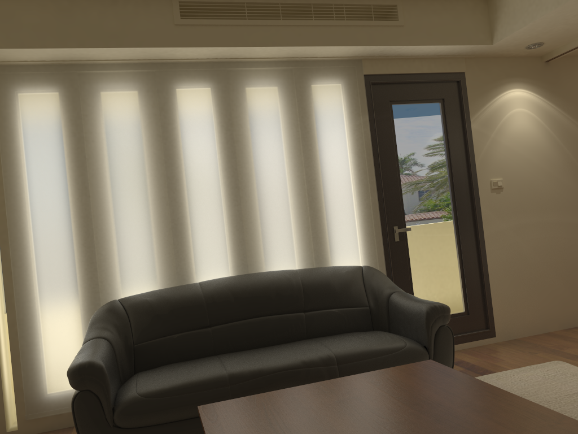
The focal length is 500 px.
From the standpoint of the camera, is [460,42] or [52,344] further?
[460,42]

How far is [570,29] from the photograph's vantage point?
411 cm

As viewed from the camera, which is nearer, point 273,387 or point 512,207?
point 273,387

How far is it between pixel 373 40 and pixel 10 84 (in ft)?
8.93

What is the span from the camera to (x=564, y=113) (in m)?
4.85

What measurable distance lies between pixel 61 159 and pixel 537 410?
130 inches

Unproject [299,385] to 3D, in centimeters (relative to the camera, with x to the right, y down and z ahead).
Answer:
(6, 98, 291)

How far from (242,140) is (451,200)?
6.47 ft

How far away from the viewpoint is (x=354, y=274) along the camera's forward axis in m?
3.82

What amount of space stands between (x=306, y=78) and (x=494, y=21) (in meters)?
1.69

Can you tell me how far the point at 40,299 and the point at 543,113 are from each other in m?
4.64

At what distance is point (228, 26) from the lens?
369 cm

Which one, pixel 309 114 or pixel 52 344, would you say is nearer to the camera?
pixel 52 344

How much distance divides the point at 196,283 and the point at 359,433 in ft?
6.67

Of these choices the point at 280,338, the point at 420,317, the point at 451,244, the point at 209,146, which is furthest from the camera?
the point at 451,244

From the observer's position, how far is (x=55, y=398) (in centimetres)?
351

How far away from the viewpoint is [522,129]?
4.70 metres

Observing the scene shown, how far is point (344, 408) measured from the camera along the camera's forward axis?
2.02 meters

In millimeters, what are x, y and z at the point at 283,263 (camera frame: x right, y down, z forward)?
(-43, 372, 4002)

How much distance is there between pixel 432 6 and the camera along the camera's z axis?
4.16m

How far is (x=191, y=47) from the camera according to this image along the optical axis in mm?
3615

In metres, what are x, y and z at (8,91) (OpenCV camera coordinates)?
(-1.98, -0.88, 3.53)

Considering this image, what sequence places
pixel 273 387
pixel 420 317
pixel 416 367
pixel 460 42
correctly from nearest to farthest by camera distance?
1. pixel 416 367
2. pixel 273 387
3. pixel 420 317
4. pixel 460 42
